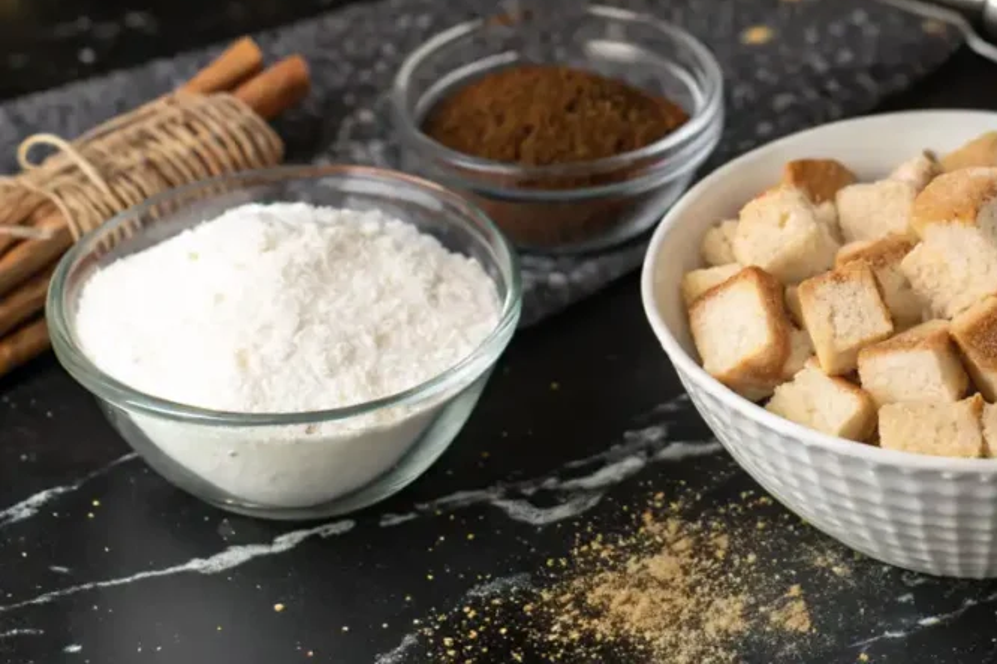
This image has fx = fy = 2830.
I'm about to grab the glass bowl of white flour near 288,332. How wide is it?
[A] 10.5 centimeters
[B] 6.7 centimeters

A

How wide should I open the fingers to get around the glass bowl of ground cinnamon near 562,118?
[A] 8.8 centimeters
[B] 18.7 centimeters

A

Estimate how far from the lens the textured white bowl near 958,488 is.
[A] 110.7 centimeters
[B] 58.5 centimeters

B

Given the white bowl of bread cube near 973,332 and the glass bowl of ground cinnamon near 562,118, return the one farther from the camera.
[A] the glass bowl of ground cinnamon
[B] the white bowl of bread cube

A

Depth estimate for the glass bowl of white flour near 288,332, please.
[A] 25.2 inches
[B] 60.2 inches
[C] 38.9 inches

A

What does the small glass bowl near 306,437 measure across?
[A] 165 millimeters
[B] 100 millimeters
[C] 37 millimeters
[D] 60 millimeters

B

